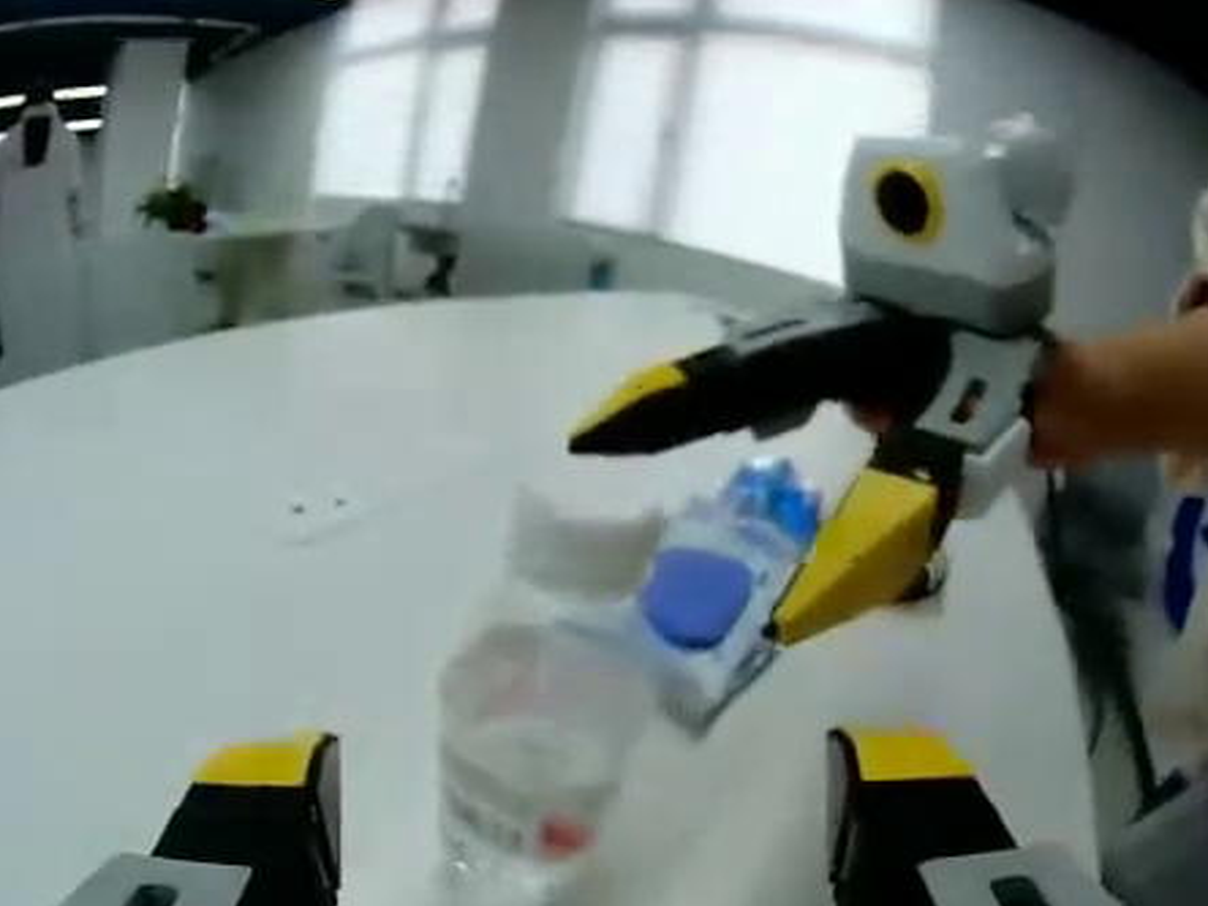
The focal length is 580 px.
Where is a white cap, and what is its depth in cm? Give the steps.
Position in the image: (586, 515)
Edges: (513, 516), (659, 534)
Size in pixels = √((659 - 513)² + (534 - 516)²) = 147 px
Actual size ≈ 3.0 cm
Distance from the camera = focal length · actual size / size in pixels = 580 · 3.0 / 147 = 11.8 cm
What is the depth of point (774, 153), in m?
2.106
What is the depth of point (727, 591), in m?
0.387
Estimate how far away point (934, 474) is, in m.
0.122
